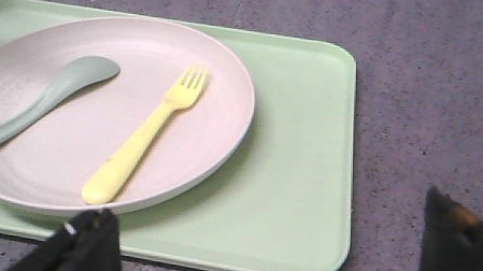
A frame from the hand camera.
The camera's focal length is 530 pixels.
distance from camera to the plate seen at <39, 171> (mm)	374
L/R of the fork seen at <103, 186> w.r.t. gripper	left
fingers to the fork seen at <103, 186> forward along the approach axis (mm)	217
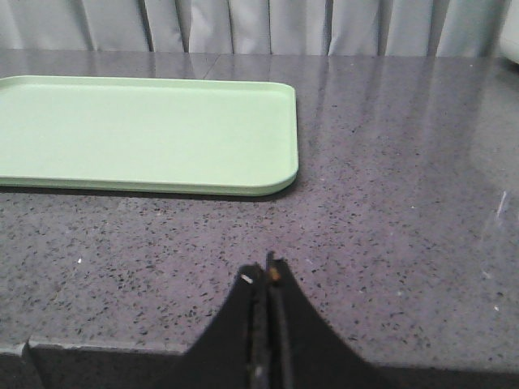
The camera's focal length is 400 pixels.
distance from camera to the green tray seen at <79, 133> (mm)	385
L/R of the green tray seen at <79, 133> w.r.t. gripper	left
